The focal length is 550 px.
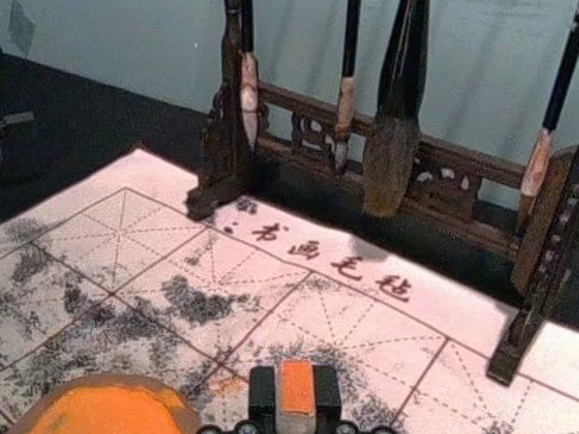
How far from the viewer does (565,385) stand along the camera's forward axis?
31.3 cm

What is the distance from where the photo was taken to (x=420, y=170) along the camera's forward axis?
0.345 m

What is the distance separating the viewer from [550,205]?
29.7 cm

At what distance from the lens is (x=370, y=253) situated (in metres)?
0.406

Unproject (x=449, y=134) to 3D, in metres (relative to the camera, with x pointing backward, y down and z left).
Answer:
(-0.461, -0.069, -0.133)

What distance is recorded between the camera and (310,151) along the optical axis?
0.404 m

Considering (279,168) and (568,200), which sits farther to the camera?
(279,168)

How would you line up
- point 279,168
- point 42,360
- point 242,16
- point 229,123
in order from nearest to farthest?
point 42,360 → point 242,16 → point 229,123 → point 279,168

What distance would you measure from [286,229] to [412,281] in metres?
0.106

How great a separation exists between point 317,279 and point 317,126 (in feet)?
0.355

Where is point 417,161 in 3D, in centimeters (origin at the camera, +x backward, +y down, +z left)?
(-34.5, -3.5, -8.0)

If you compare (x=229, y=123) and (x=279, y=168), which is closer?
(x=229, y=123)

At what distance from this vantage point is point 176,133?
1.855 feet

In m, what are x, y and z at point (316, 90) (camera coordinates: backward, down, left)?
(-0.517, -0.120, -0.025)

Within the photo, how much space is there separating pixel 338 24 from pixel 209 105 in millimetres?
184

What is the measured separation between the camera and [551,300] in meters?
0.329

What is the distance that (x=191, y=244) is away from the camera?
417mm

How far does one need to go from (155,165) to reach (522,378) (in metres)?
0.352

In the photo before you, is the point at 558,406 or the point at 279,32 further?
the point at 279,32

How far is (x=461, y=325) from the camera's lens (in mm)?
349

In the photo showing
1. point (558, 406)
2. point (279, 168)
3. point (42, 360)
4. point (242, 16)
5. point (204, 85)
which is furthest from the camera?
point (204, 85)

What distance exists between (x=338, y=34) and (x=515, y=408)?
327 millimetres

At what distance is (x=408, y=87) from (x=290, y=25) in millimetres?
231
